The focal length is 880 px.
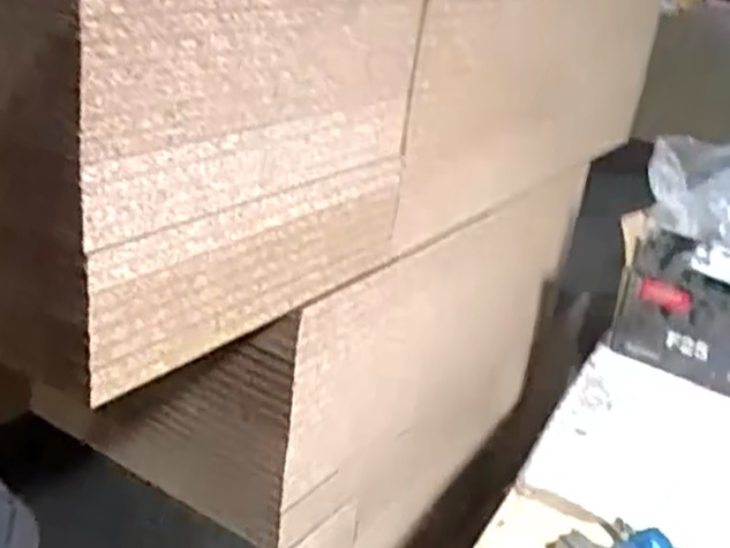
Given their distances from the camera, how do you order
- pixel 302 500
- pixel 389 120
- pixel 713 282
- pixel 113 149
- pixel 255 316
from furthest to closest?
pixel 713 282 → pixel 302 500 → pixel 389 120 → pixel 255 316 → pixel 113 149

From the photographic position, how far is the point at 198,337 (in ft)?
2.38

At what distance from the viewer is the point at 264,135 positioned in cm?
71.0

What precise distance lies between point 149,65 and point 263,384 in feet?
1.31

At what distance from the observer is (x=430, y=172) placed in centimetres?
101.7

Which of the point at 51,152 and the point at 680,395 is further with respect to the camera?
the point at 680,395

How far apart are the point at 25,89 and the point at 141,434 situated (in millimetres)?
530

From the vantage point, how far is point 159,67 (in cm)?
59.6

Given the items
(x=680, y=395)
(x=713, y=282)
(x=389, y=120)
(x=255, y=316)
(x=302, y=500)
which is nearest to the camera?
(x=255, y=316)

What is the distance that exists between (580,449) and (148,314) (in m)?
0.63

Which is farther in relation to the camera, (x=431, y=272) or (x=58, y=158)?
(x=431, y=272)

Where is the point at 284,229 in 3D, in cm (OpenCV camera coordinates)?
(-7.0, -3.9, 76.5)

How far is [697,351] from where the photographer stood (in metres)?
1.12

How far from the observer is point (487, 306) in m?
1.18

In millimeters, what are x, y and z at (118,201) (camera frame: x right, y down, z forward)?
(-170, -50, 607)

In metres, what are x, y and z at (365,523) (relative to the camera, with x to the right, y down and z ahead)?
(0.000, 0.307, 1.082)

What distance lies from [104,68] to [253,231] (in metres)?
0.21

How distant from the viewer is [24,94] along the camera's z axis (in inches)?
23.48

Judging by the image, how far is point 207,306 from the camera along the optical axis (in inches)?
28.50

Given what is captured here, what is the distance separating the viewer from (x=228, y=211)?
0.71m

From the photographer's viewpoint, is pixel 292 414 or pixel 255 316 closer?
pixel 255 316

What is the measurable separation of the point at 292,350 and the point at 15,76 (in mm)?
366

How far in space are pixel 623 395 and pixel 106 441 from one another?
69.5 cm
